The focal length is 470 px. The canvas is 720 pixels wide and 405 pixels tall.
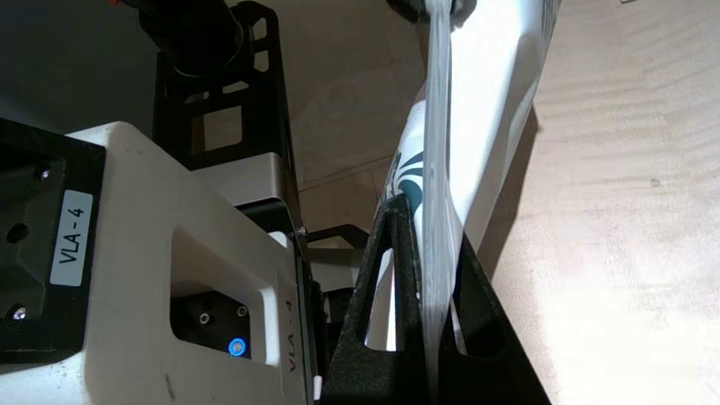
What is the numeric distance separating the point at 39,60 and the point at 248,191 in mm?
620

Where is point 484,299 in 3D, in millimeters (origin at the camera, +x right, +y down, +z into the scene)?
(23, 18, 86)

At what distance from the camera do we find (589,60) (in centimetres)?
31.0

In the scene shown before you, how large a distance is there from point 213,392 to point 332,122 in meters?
1.120

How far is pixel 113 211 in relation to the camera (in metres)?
0.205

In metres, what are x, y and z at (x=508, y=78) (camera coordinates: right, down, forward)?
(0.037, -0.031, 0.118)

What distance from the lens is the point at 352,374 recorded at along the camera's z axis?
0.074m

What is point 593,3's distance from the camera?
1.073ft

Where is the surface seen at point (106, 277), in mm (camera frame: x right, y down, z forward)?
(-103, 31, 192)

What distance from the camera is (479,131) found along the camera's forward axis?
0.113 metres

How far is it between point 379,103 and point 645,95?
1.037 m

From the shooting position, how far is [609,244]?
10.19 inches

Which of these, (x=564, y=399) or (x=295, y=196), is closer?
(x=564, y=399)

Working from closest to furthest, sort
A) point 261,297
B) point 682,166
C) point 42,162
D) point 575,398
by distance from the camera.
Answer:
point 42,162
point 575,398
point 682,166
point 261,297

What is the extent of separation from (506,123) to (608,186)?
0.187 meters

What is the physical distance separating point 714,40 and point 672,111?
0.191 feet

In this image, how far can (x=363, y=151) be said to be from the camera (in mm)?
1251

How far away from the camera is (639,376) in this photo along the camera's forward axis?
0.228 metres

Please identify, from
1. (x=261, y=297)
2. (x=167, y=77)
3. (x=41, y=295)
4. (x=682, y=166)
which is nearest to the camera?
(x=41, y=295)

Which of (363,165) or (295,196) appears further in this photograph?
(363,165)

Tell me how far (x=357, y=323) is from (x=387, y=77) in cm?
129.4

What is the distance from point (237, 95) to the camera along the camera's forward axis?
52.7 cm

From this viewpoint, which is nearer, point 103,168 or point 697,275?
point 103,168
